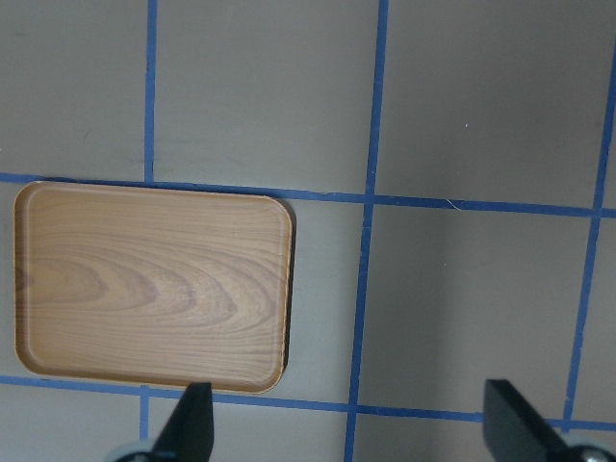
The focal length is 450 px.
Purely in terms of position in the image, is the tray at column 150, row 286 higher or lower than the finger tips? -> higher
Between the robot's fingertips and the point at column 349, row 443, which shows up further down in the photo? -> the point at column 349, row 443
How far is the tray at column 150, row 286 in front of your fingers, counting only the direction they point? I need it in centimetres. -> 34
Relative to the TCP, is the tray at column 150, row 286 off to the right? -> no
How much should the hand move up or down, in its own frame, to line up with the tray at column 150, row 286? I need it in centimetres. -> down by 4
